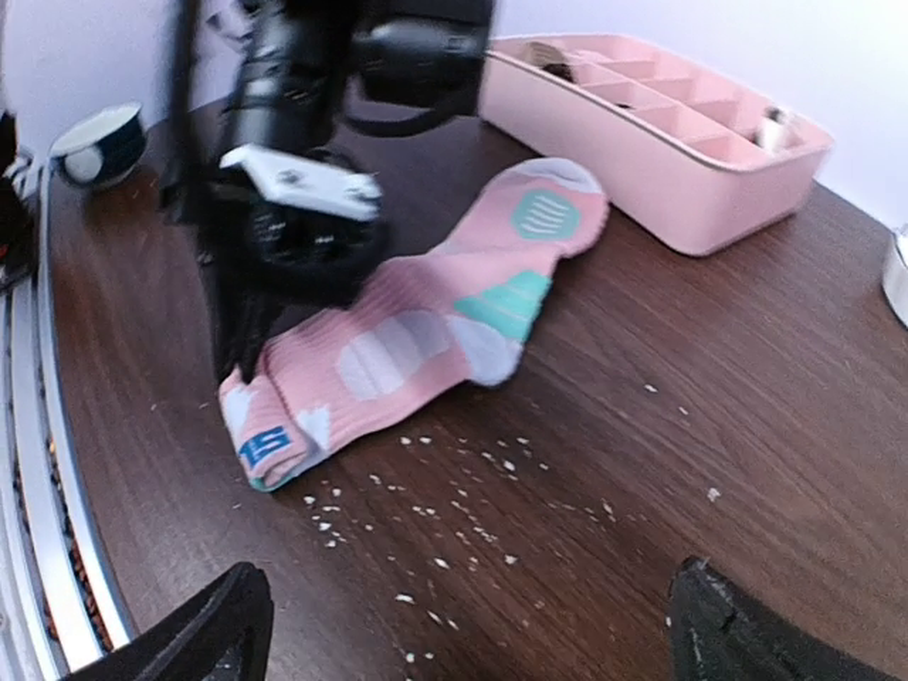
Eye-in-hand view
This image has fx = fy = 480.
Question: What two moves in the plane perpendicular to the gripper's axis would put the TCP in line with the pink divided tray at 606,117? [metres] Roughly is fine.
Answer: It's 0.10 metres to the right and 0.11 metres up.

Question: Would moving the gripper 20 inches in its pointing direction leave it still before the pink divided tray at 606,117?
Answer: No

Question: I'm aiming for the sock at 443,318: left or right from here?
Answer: My answer: left.

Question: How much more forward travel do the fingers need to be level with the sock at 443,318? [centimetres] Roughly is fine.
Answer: Roughly 17 centimetres ahead of the tips.

